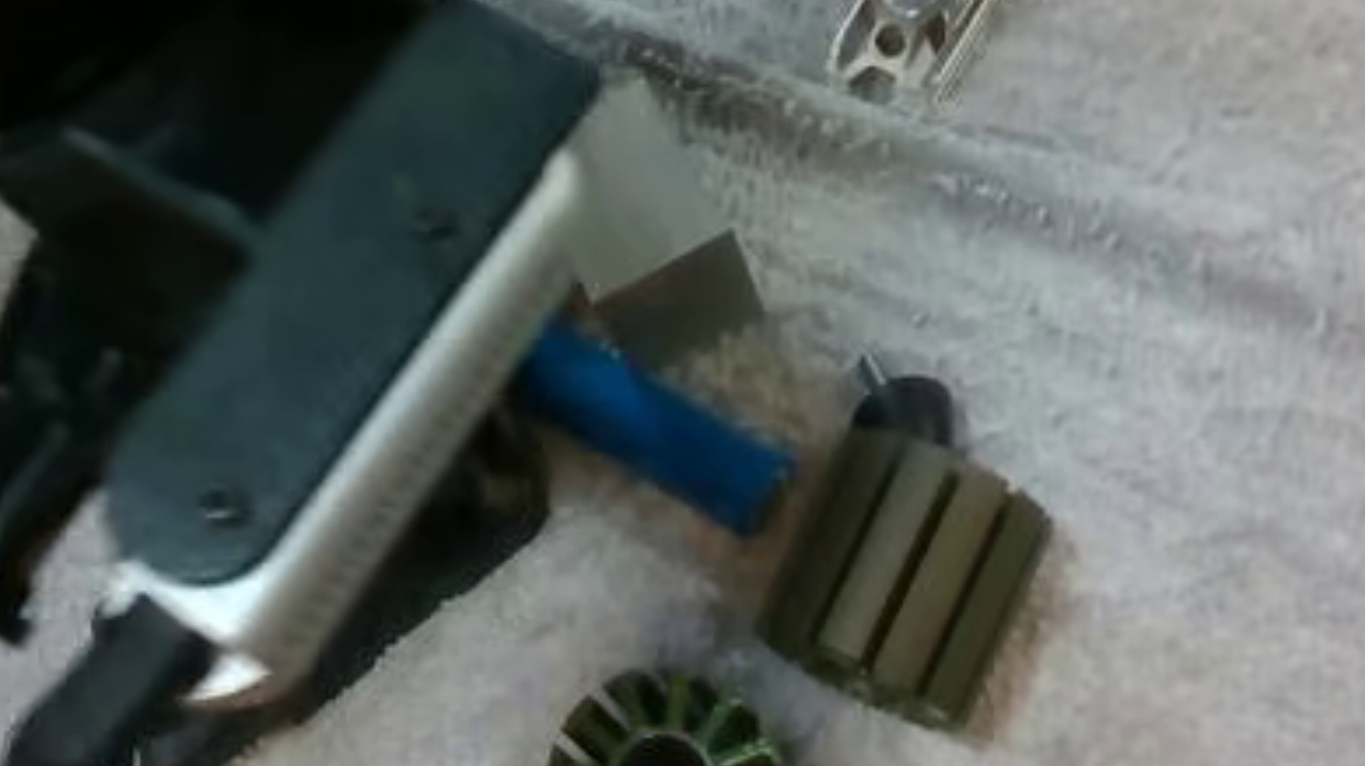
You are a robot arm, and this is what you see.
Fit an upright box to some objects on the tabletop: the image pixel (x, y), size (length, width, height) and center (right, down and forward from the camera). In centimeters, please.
1. green slotted motor stator: [911, 564], [5.9, 3.9, 3.5], [4.2, 2.9, 39.0] cm

